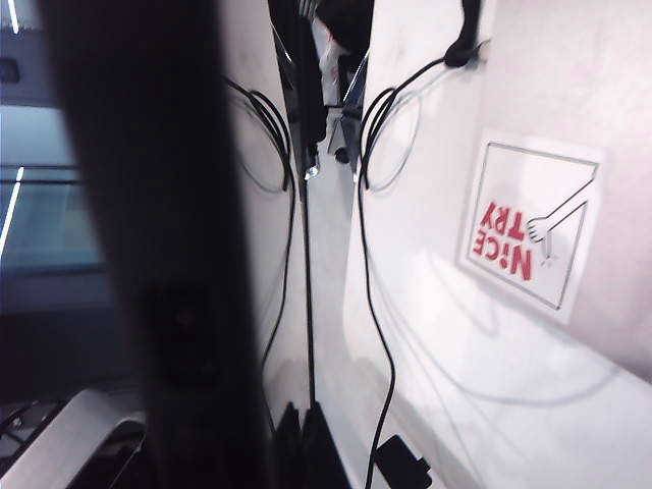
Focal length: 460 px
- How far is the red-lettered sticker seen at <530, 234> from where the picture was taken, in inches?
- I'd say 10.3 inches.
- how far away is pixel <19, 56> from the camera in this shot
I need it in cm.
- The camera is 164.9 centimeters from pixel <19, 56>.
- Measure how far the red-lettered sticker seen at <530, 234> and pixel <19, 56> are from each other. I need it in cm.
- Best guess: 196.5 centimeters.
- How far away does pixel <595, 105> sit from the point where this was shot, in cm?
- About 22.0 centimeters from the camera.
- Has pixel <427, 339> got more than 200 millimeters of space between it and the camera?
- yes
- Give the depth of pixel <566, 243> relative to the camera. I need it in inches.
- Around 9.4 inches.
